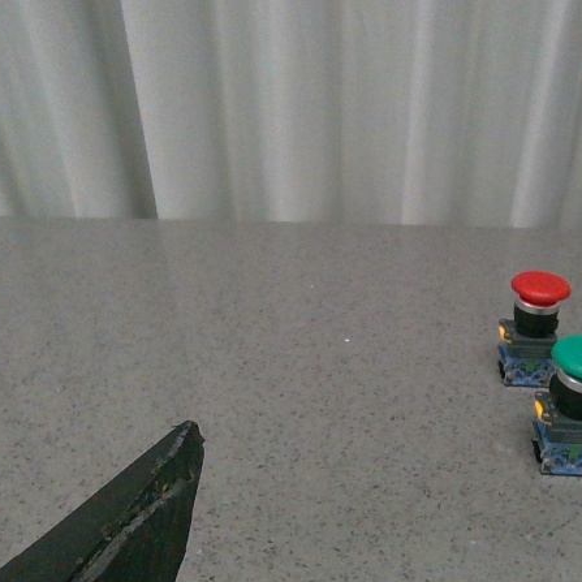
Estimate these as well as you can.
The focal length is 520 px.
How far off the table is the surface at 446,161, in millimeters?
Its height is 77 mm.

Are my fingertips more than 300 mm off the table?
no

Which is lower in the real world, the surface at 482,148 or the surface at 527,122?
The surface at 482,148 is lower.

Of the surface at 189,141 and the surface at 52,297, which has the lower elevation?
It's the surface at 52,297.

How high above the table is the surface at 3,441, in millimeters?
It's 0 mm up.

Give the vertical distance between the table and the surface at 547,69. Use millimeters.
Its height is 182 mm.

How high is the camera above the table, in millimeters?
It's 219 mm up.

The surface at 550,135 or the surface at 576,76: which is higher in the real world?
The surface at 576,76 is higher.

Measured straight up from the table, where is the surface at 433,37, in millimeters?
Its height is 211 mm.

